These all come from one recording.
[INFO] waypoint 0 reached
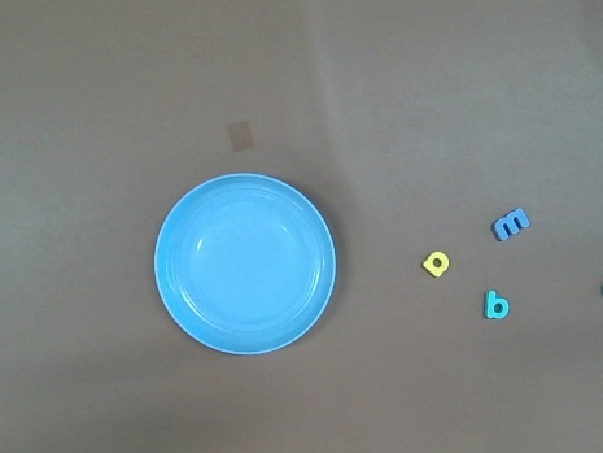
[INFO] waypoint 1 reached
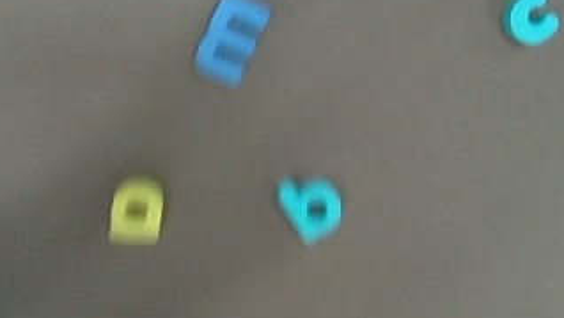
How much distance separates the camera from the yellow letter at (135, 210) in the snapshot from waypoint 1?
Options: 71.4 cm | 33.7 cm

33.7 cm

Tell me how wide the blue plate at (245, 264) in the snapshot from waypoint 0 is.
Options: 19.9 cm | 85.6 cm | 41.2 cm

19.9 cm

